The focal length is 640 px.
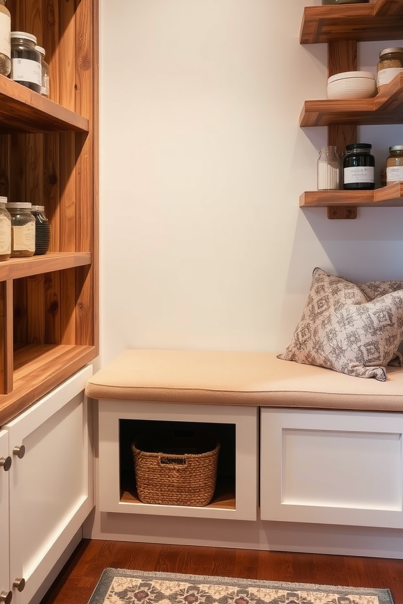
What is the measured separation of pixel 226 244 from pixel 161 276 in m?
0.29

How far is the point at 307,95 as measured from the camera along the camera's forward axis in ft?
8.20

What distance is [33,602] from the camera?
1.85 metres

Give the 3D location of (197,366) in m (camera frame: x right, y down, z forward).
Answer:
(-0.02, 0.23, 2.35)

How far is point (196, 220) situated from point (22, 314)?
0.78m

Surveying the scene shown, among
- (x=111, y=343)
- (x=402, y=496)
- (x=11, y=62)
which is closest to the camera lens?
(x=11, y=62)

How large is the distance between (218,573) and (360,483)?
1.79 ft

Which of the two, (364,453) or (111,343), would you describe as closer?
(364,453)

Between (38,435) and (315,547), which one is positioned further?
(315,547)

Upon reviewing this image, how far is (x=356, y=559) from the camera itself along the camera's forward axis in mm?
2227

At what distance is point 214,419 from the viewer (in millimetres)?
2174

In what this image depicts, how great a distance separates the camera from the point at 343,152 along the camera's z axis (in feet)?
8.10

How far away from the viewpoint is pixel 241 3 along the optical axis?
249 centimetres

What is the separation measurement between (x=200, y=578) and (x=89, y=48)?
189cm

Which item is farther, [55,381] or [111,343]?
[111,343]

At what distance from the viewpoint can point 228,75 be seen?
2.52m

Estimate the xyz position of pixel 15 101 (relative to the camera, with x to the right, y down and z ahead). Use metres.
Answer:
(-0.50, -0.54, 1.71)

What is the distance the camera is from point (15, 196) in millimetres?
2434

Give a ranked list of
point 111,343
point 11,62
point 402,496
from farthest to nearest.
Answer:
point 111,343
point 402,496
point 11,62

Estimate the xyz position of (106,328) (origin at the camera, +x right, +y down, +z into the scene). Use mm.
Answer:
(-391, 108, 2660)

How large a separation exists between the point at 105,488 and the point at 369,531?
2.99 ft

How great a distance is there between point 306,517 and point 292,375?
47 centimetres

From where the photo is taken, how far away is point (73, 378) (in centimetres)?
215
